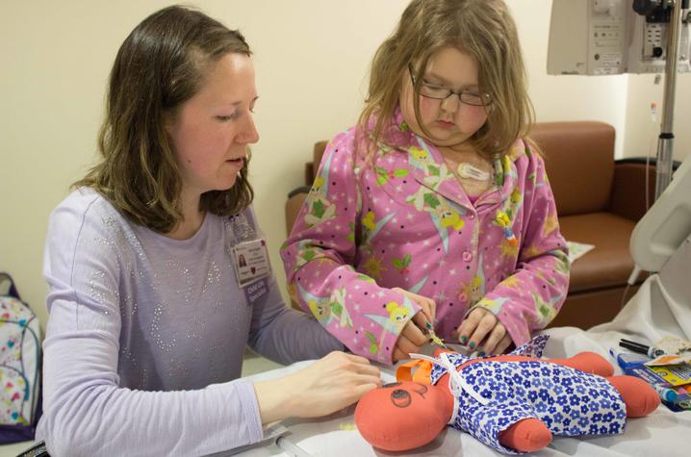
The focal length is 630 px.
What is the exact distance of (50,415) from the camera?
87cm

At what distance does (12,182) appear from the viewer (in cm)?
261

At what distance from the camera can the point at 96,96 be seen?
2.70 meters

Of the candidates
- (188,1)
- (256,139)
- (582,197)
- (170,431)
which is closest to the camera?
(170,431)

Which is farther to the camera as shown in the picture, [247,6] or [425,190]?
[247,6]

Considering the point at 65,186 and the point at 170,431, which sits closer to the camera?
the point at 170,431

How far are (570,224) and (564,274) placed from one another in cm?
215

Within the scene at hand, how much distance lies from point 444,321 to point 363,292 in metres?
0.23

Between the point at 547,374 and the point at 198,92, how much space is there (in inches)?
26.9

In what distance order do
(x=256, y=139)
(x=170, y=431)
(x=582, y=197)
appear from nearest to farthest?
(x=170, y=431), (x=256, y=139), (x=582, y=197)

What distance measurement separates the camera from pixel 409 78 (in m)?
1.22

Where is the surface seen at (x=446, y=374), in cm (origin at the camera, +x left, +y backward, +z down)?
(-15, -93, 22)

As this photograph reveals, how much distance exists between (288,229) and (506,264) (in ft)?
6.00

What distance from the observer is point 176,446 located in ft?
2.82

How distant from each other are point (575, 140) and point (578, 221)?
0.45 m

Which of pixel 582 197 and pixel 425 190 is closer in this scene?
pixel 425 190

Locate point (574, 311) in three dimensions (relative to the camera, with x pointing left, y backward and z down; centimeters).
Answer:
(-100, -276, 36)

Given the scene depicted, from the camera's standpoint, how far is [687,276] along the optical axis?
4.34 feet

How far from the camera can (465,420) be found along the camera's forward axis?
0.87m

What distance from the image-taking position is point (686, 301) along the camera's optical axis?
131 cm

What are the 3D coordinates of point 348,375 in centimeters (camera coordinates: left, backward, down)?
(-1, -97, 22)

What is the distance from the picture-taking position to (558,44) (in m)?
2.08

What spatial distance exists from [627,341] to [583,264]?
163cm
